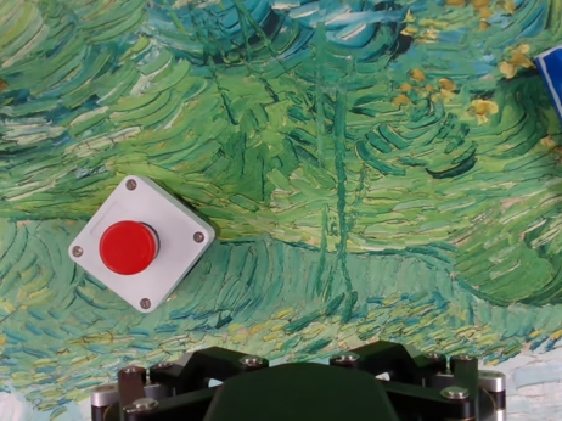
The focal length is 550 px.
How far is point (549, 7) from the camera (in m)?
0.45
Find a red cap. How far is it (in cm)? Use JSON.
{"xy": [129, 239], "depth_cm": 35.3}
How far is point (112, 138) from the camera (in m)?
0.44
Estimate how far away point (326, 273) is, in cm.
45.0
